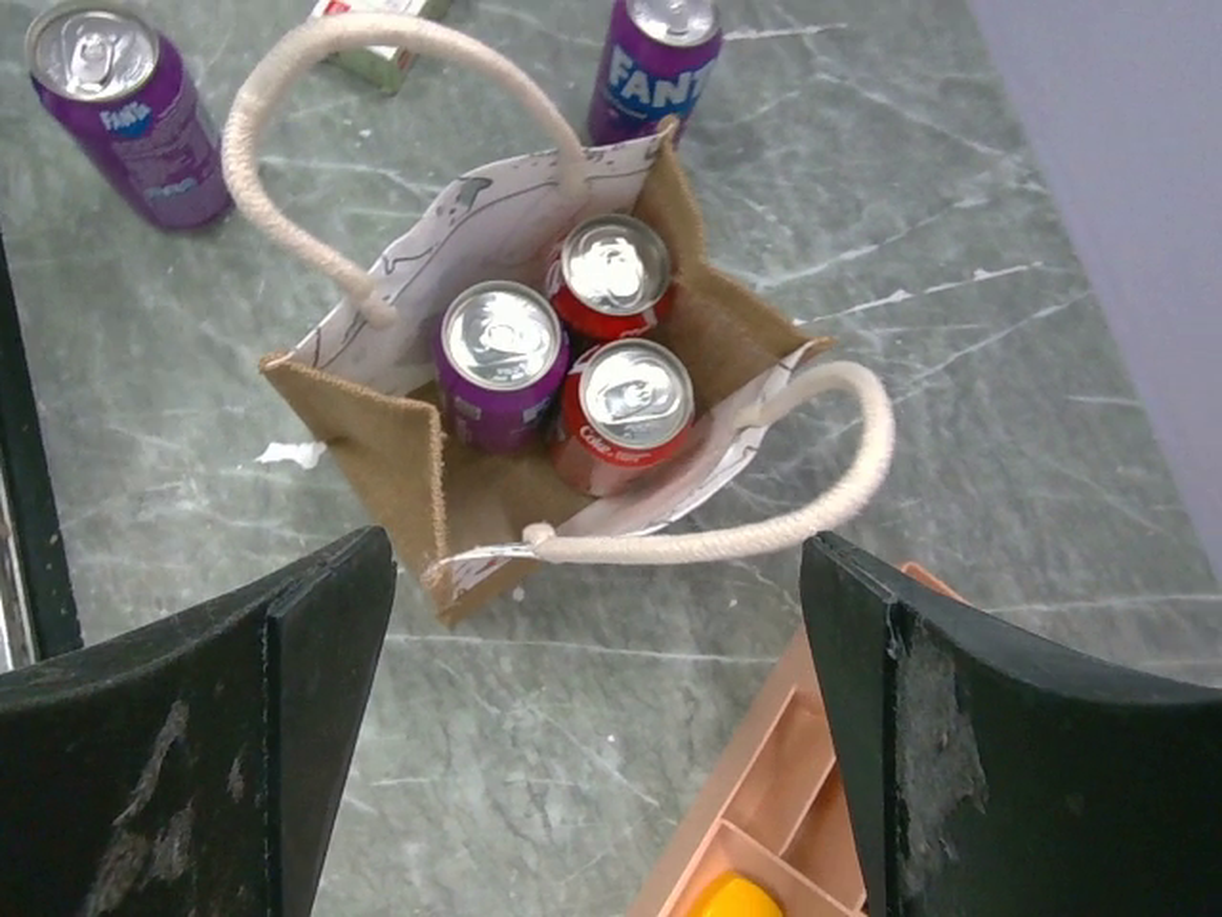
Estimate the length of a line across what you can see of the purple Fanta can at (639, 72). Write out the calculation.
Real span ≈ 6.7 cm
Edge pixels: (598, 72), (709, 72)
Apparent span = 709 − 598 = 111 px
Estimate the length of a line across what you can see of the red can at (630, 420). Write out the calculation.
Real span ≈ 6.2 cm
Edge pixels: (562, 407), (690, 432)
Apparent span = √((690 − 562)² + (432 − 407)²) = 130 px
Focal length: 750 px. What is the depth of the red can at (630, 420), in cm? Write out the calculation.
Distance from the camera = focal length × real span / apparent span = 750 × 6.2 / 130 = 35.8 cm
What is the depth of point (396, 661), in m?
0.42
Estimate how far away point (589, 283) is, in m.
0.36
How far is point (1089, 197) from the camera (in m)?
0.56
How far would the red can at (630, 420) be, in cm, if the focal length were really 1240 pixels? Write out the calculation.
Distance from the camera = focal length × real span / apparent span = 1240 × 6.2 / 130 = 59.1 cm
